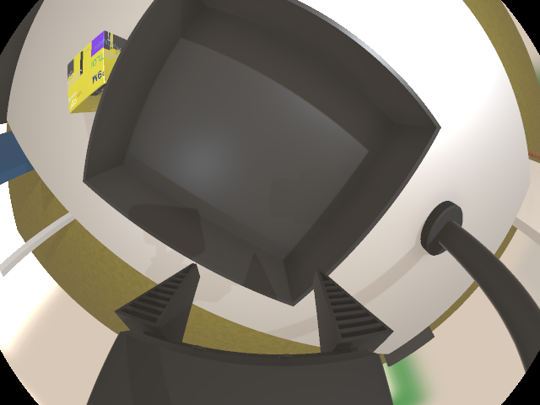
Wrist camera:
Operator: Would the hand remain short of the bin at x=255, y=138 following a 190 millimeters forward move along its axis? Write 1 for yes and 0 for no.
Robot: 0
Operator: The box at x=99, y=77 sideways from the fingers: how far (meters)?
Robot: Estimate: 0.150 meters to the left.
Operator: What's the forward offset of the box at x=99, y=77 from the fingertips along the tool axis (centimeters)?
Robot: I'd say 4.8 centimeters.
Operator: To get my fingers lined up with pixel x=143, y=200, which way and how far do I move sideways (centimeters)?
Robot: From here, 12.4 centimeters to the left.
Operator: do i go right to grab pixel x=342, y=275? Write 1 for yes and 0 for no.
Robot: 1
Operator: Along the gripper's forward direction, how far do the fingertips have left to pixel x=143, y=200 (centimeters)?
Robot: Roughly 6.4 centimeters ahead of the tips.
